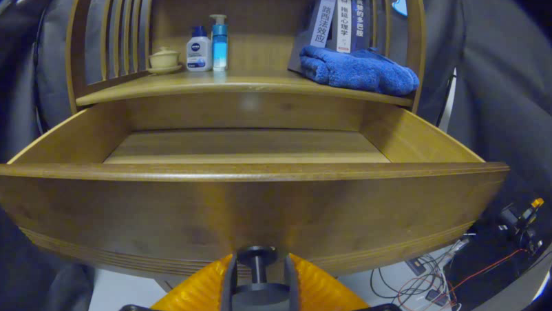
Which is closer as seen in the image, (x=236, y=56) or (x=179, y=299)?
(x=179, y=299)

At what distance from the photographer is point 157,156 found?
30.9 centimetres

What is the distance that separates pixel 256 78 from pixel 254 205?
0.904 feet

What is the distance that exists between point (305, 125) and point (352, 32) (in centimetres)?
28.5

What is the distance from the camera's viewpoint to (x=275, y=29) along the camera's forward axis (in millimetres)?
552

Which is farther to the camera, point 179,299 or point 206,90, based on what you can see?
point 206,90

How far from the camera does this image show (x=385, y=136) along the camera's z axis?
372mm

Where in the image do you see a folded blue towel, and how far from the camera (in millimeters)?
(358, 71), 290 millimeters

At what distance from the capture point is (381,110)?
37.9cm

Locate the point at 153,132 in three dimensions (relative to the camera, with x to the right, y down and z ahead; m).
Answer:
(-0.235, -0.055, 0.388)

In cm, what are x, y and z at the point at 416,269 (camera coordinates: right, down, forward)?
(70.0, 61.0, 79.7)

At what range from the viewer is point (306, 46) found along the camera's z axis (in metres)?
0.400

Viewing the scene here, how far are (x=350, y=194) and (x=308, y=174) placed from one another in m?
0.030

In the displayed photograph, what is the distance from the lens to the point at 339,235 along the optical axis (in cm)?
13.9

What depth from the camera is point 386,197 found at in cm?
12.7

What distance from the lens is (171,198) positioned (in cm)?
11.1

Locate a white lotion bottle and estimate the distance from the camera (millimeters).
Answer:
[198, 50], 469 millimeters

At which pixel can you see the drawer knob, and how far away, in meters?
[258,264], 0.124 meters

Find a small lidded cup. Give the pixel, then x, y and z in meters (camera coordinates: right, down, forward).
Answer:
(164,58), at (-0.261, -0.272, 0.447)

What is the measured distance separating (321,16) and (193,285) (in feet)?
1.804

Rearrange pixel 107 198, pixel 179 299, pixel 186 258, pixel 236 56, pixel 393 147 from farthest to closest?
pixel 236 56, pixel 393 147, pixel 186 258, pixel 107 198, pixel 179 299
